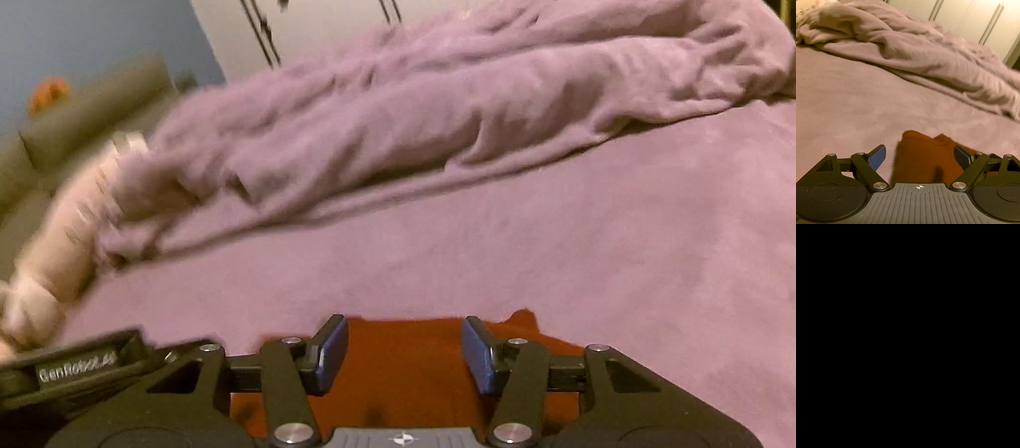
Which one is deeper in the image, the bunched purple blanket at (919, 54) or the surface at (1009, 211)? bunched purple blanket at (919, 54)
Find which of the surface at (925, 115) and the purple bed cover at (838, 107) lies farther from the camera. surface at (925, 115)
Where along the depth axis is the surface at (969, 135), counting from the camera? Answer in centimeters. Roughly is fine. Number only. 31
Need depth of the surface at (876, 142) from the camera. Answer in centimeters. Roughly is fine. Number only. 23
